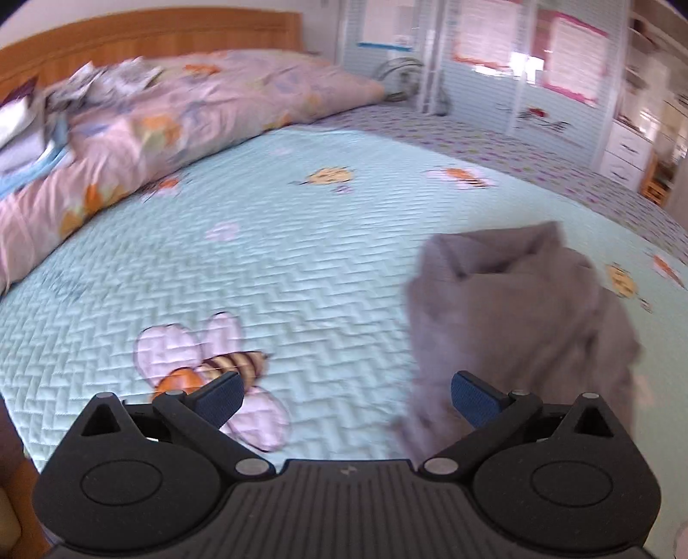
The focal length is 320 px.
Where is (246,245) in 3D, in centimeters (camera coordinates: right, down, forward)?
(-13.1, -6.6, 39.7)

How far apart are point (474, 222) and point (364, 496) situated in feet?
1.683

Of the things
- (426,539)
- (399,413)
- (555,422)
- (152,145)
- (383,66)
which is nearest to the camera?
(426,539)

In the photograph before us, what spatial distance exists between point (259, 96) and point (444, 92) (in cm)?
182.9

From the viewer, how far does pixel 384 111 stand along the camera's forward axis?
1.230 metres

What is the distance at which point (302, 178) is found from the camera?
1.860 feet

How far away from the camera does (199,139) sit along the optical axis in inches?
22.53

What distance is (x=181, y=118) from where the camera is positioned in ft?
1.709

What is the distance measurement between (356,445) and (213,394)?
0.148 metres

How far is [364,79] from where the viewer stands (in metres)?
1.219

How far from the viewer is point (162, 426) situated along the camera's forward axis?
0.077 meters

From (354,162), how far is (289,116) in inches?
13.30

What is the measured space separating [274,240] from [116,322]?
0.742 ft

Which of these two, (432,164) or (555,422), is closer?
(555,422)

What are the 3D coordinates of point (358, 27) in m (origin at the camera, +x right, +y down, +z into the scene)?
(0.079, -2.052, 1.808)

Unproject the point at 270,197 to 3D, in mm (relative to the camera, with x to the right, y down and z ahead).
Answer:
(-128, -163, 501)

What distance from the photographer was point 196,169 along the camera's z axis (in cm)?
59.2

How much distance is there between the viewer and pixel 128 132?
427 mm

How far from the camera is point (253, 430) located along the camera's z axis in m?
0.219

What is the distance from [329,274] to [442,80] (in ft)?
7.471

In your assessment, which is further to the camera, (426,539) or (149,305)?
(149,305)

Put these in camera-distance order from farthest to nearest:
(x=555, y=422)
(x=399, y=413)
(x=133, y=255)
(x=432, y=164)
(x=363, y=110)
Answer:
(x=363, y=110)
(x=432, y=164)
(x=133, y=255)
(x=399, y=413)
(x=555, y=422)

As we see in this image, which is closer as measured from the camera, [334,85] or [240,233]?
[240,233]
